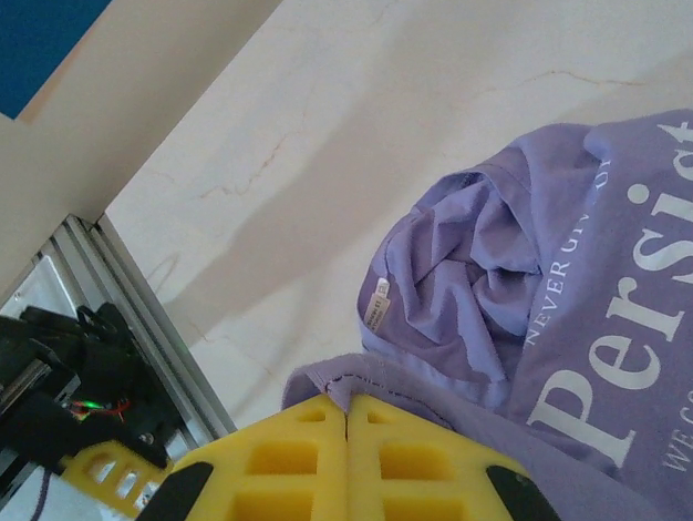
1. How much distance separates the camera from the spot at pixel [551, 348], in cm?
Its depth is about 23.8 cm.
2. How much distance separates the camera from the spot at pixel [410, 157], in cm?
Its depth is about 39.9 cm.
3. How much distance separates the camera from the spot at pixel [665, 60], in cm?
Its depth is about 32.7 cm.
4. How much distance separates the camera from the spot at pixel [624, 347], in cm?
Its depth is about 22.9 cm.
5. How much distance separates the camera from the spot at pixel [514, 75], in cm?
Its depth is about 38.2 cm.
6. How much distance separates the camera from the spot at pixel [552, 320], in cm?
Its depth is about 24.0 cm.
